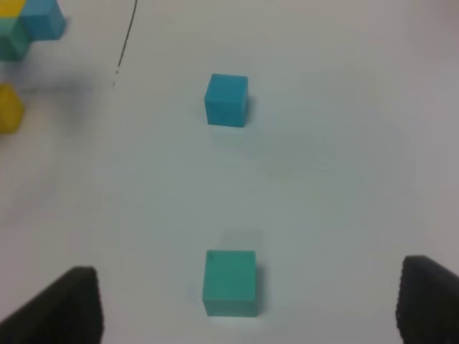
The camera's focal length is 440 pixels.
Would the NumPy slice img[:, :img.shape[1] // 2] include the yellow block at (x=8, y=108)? yes
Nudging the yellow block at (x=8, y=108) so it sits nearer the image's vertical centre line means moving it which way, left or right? right
